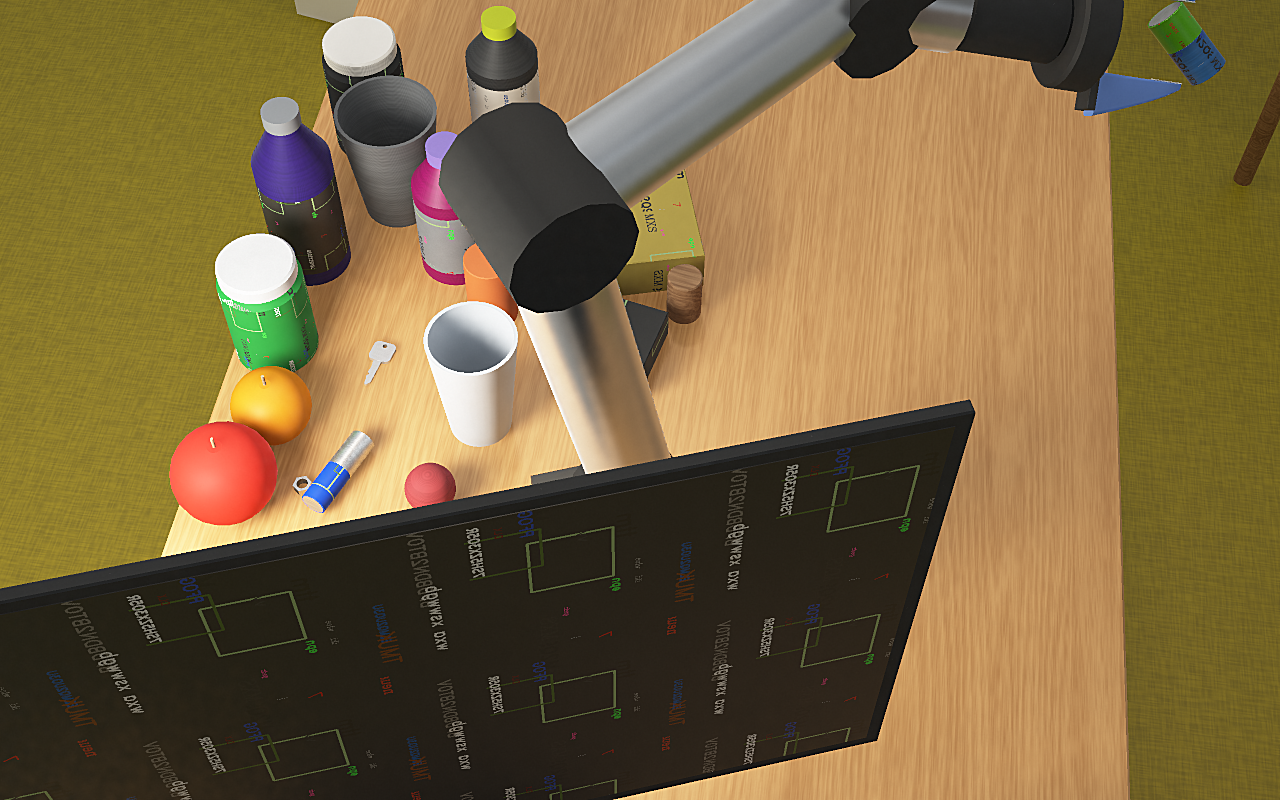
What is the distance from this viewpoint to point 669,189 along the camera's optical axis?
1.443m

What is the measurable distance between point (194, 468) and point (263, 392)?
88 mm

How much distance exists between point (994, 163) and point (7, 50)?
1.830 meters

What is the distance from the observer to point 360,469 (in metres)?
1.324

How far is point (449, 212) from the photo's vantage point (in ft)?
4.456

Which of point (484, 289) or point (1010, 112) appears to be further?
point (1010, 112)

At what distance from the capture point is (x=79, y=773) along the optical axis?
2.837 ft

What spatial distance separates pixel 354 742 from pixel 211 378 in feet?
4.919

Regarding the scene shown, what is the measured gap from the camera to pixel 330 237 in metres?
1.397

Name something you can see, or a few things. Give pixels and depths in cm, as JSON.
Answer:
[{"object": "key", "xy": [379, 358], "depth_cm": 138.4}]

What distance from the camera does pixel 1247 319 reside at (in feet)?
7.880

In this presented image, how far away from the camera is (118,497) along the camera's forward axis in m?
2.213

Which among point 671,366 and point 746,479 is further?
point 671,366

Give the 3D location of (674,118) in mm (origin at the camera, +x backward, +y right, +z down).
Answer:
(-895, 19, -151)

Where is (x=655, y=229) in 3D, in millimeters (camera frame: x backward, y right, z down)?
(-1416, 13, -145)

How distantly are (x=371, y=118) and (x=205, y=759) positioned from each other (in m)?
0.710

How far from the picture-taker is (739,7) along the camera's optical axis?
1641 mm
